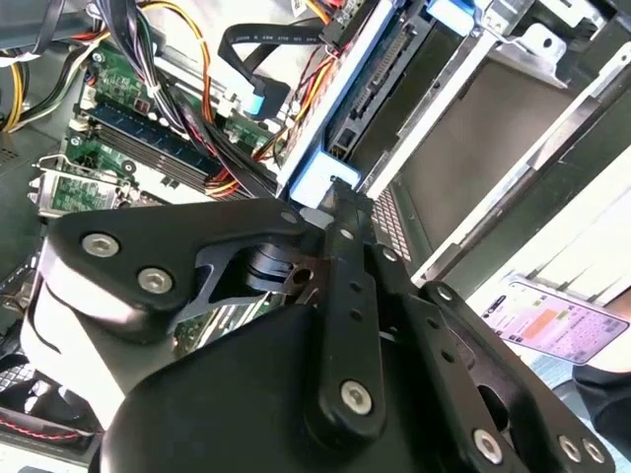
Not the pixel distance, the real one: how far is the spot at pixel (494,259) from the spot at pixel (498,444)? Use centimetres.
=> 12.0
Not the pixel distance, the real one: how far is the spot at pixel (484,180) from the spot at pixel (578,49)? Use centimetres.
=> 8.2
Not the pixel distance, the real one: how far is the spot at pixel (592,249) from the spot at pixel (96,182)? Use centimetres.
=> 45.8
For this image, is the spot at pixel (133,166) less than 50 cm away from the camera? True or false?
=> true
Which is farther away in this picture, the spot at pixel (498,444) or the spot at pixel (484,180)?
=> spot at pixel (484,180)
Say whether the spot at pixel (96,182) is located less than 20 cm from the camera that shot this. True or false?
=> false
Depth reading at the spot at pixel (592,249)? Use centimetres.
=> 37.6
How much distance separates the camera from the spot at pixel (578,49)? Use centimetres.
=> 13.7
